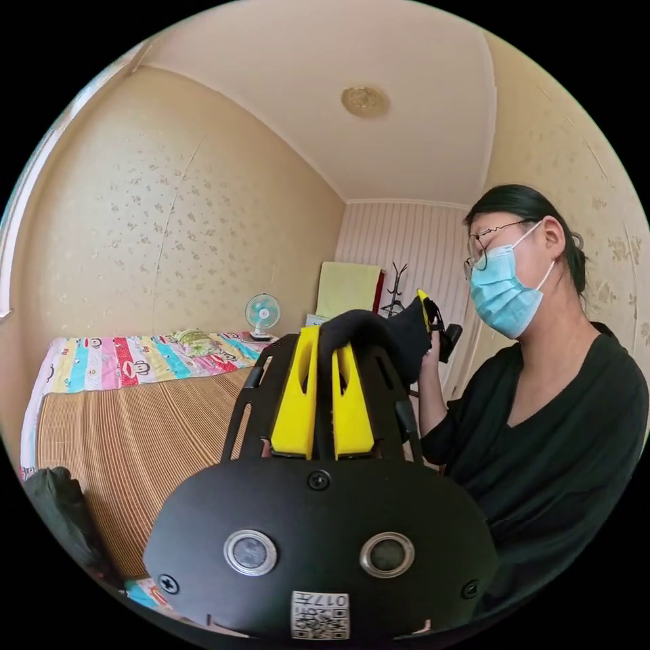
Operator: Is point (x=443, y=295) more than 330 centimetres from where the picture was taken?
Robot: No
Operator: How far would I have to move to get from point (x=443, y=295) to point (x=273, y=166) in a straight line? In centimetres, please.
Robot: 305.3 centimetres
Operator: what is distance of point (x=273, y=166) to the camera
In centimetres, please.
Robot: 189.9 centimetres
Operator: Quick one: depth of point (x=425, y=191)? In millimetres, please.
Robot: 2422 millimetres
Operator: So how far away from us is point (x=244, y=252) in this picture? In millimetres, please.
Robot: 2007 millimetres
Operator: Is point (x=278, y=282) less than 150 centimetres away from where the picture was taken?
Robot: No
